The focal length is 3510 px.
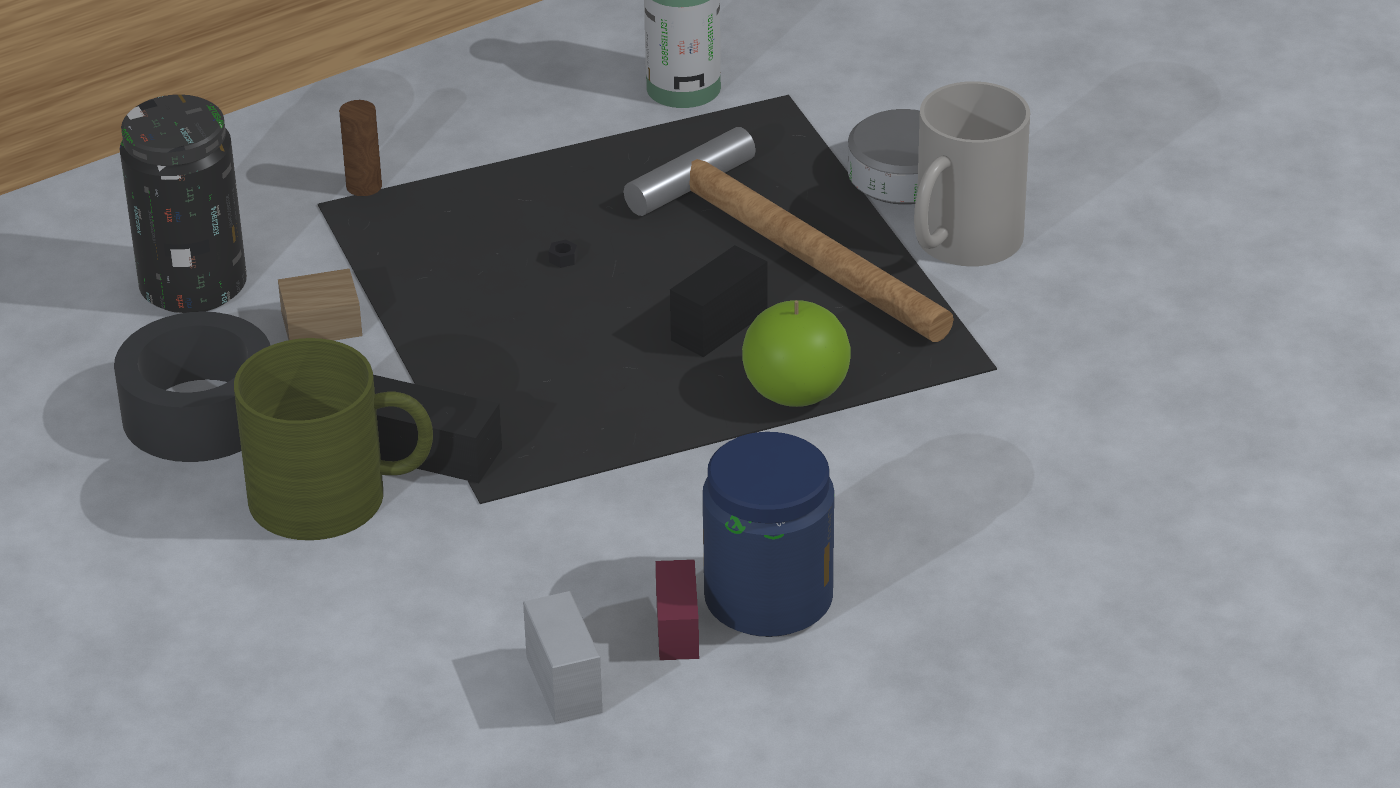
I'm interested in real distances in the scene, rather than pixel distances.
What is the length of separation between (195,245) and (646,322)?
1.072ft

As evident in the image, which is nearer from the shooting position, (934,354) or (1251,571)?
(1251,571)

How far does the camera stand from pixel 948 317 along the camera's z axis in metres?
2.495

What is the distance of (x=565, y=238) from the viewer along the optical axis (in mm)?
2608

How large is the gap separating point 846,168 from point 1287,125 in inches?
13.66

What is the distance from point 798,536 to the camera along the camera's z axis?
2.206 m

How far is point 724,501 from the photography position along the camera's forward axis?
7.226ft

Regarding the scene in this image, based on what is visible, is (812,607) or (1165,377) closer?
(812,607)

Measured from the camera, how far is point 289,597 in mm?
2297

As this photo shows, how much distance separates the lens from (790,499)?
2.195 m

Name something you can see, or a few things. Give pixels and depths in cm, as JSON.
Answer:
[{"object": "mug", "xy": [316, 438], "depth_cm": 229.0}, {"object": "block", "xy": [563, 657], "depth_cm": 217.6}]

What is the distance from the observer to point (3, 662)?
7.387 feet

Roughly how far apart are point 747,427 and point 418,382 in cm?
23.8

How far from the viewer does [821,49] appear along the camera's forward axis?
2.810 meters

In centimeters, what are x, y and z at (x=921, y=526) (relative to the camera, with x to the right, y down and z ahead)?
(14.8, 8.9, 234.5)

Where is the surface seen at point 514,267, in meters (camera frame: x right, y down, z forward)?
(-0.136, -0.093, 2.580)

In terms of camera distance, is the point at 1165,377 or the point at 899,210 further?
the point at 899,210

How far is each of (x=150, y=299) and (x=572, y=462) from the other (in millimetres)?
360
